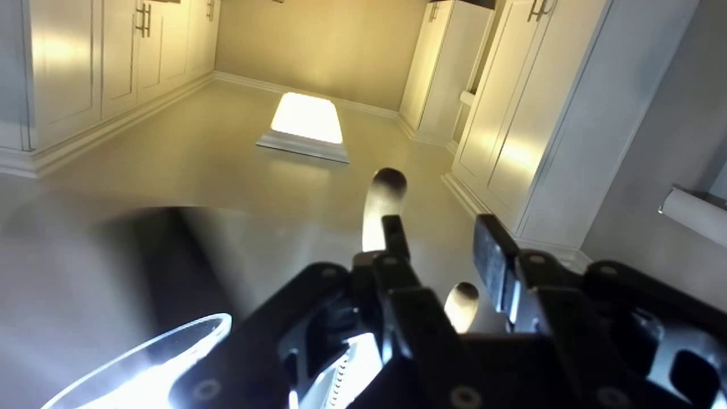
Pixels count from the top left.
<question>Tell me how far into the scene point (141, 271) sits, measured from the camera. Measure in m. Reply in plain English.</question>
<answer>From where the picture was taken, point (141, 271) is about 1.1 metres away.</answer>
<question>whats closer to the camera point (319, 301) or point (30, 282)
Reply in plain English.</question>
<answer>Checking point (319, 301) against point (30, 282), the one with less depth is point (319, 301).</answer>
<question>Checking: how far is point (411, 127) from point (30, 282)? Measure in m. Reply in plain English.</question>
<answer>distance from point (411, 127) to point (30, 282) is roughly 3.3 metres</answer>
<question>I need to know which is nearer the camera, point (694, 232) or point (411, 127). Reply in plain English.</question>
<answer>Measured from the camera, the closer of point (694, 232) and point (411, 127) is point (694, 232).</answer>
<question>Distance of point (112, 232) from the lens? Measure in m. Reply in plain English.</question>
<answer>From where the picture was taken, point (112, 232) is about 1.3 metres away.</answer>
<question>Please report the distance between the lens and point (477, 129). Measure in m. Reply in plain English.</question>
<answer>The distance from the camera to point (477, 129) is 2.4 metres.</answer>
